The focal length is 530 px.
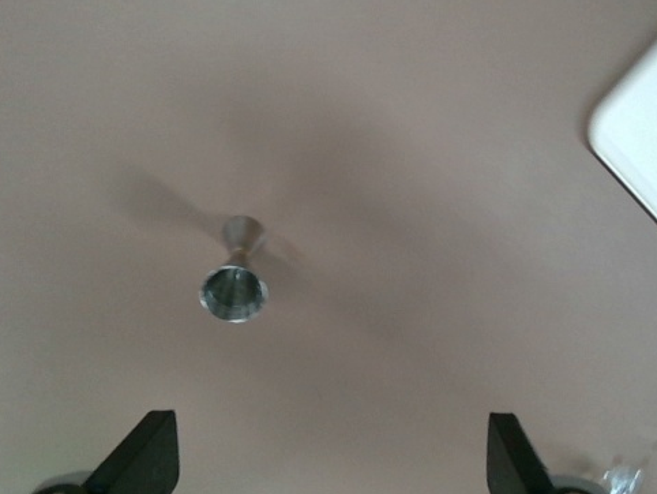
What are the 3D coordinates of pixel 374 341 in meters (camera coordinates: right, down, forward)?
(0.050, 0.102, 0.569)

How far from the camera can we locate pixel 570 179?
0.515 metres

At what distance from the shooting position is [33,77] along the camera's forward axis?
436mm

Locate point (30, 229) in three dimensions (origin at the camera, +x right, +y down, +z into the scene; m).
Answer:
(-0.264, -0.015, 0.486)

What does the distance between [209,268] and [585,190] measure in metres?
0.384

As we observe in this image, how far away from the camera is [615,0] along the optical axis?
450mm

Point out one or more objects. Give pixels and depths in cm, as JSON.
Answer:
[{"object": "jigger", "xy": [235, 288], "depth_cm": 40.5}]

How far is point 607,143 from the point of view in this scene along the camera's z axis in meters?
0.498

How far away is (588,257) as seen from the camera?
21.77 inches

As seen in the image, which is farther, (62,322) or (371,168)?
(62,322)

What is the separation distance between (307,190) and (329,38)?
13.4cm

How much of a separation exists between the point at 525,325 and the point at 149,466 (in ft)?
1.704

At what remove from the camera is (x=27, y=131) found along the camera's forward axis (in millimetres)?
452

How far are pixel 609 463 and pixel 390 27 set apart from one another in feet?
2.063

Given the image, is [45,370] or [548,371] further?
[548,371]

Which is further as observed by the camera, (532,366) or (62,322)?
(532,366)

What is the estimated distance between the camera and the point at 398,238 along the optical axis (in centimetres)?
52.2

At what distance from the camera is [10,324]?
52.0cm
